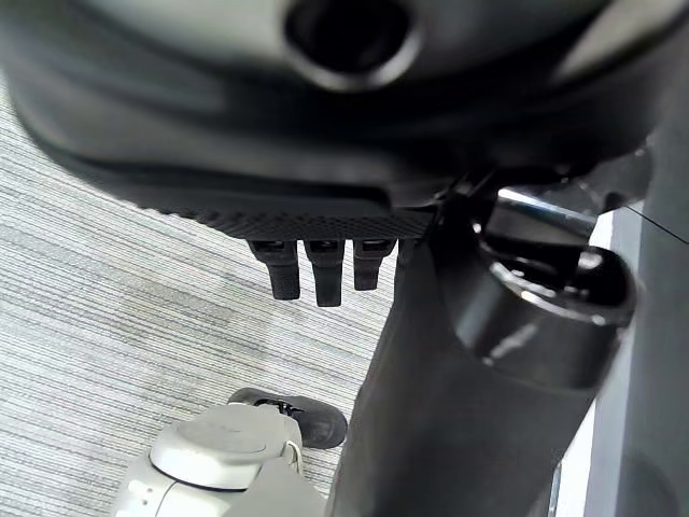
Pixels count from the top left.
<question>Need the farther of the spot at (336,339) and the spot at (551,268) from the camera.</question>
<answer>The spot at (336,339) is deeper.</answer>
<question>Need the farther of the spot at (183,185) and the spot at (24,406) from the camera.</question>
<answer>The spot at (24,406) is deeper.</answer>
<question>Need the farther of the spot at (669,218) and the spot at (100,375) from the camera.</question>
<answer>The spot at (669,218) is deeper.</answer>
<question>how far away is the spot at (12,260) from the camera in this shot
Measure in inches. Round it.</question>
<answer>Close to 17 inches.</answer>
<question>what's the real distance the spot at (12,260) to the spot at (183,185)
Measure in inches. Round it.</question>
<answer>approx 23 inches</answer>
<question>I'd like to know the distance between the spot at (669,218) and the spot at (24,406). Measure in inches. Round it.</question>
<answer>~41 inches</answer>
